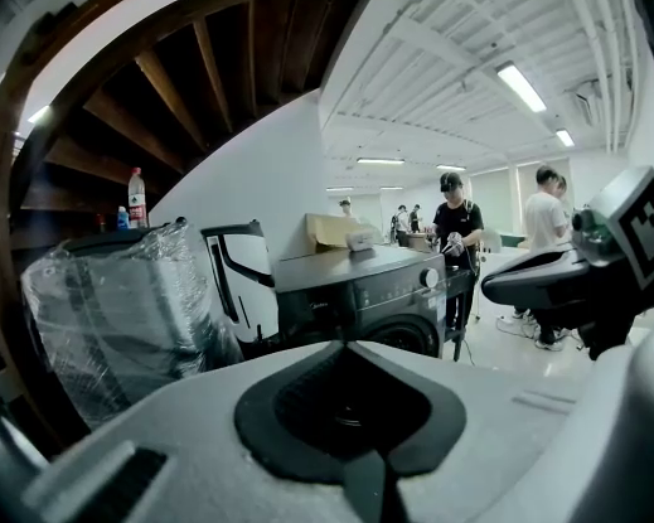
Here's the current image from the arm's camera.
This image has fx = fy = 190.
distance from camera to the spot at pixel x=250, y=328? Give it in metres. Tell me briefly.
Roughly 1.3 m.
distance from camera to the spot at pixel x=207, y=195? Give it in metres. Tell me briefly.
Roughly 1.5 m.
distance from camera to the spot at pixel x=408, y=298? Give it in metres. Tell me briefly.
Roughly 0.6 m.
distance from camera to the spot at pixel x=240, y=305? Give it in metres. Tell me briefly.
Roughly 1.2 m.
